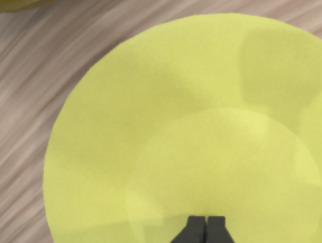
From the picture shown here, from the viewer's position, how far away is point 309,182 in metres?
0.119

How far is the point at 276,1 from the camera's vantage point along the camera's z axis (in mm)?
116

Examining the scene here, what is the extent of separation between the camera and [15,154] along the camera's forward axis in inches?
6.03

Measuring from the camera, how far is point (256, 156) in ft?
0.403

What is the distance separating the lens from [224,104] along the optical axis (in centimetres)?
12.2

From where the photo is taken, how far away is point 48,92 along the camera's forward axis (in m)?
0.144

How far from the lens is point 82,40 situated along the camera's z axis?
0.137m

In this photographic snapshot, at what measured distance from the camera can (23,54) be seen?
14.4cm
